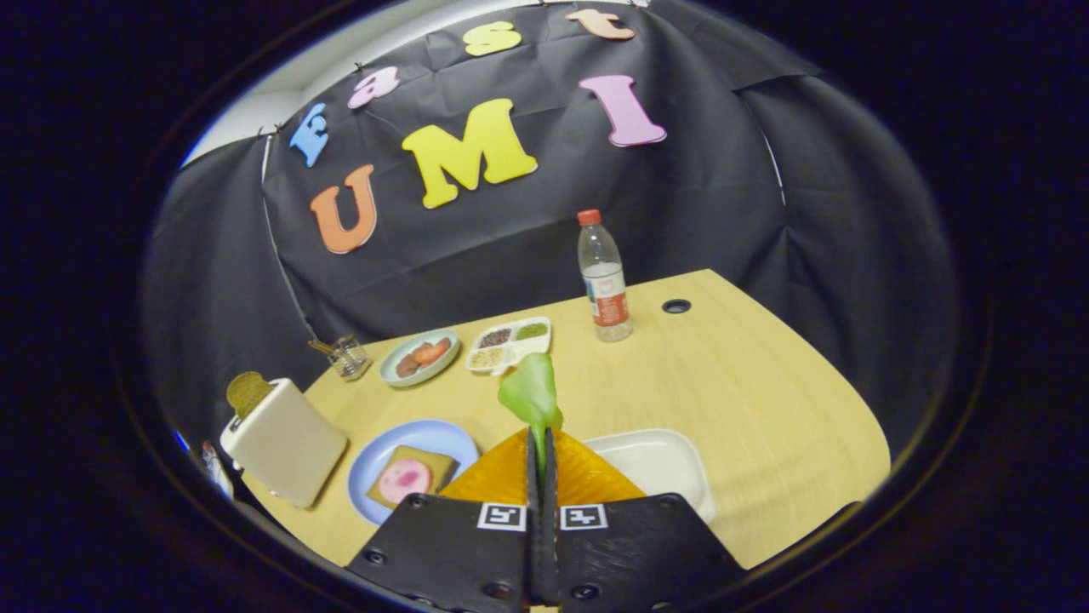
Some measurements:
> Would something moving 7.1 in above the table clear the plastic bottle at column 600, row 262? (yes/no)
no
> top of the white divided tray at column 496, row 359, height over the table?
around 0.6 in
